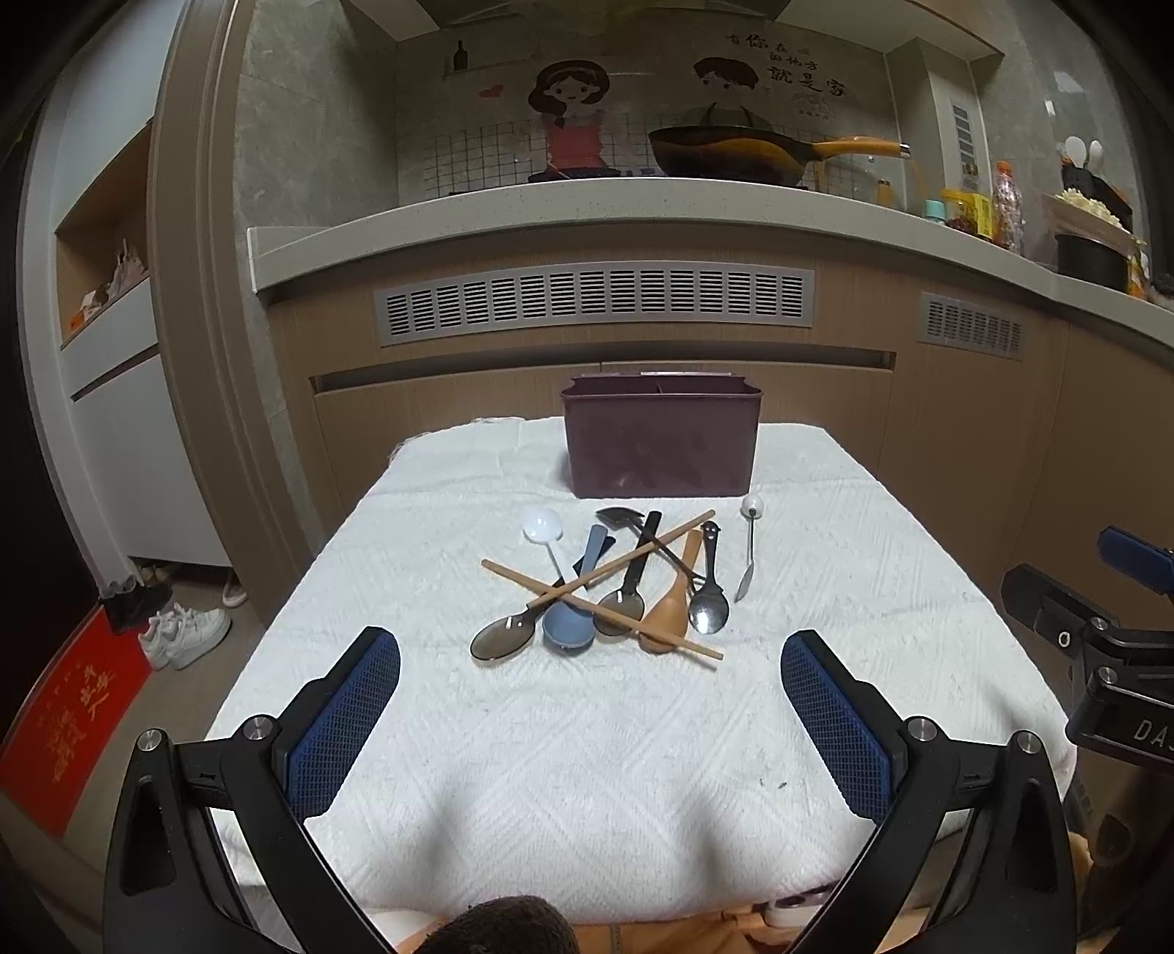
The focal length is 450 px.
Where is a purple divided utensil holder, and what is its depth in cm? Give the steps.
Location: (654, 432)
Endpoints: (566, 435), (755, 433)
Apparent size = √((755 − 566)² + (435 − 433)²) = 189 px
Real size ≈ 17.6 cm
Depth = focal length × real size ÷ apparent size = 450 × 17.6 ÷ 189 = 41.9 cm
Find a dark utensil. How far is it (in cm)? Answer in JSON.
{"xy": [507, 634], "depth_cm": 27.9}
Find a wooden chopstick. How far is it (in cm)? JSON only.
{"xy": [658, 634], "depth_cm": 26.6}
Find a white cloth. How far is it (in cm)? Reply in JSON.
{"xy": [617, 783], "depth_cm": 19.0}
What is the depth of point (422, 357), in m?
0.56
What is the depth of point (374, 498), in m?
0.46
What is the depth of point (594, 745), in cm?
21.1
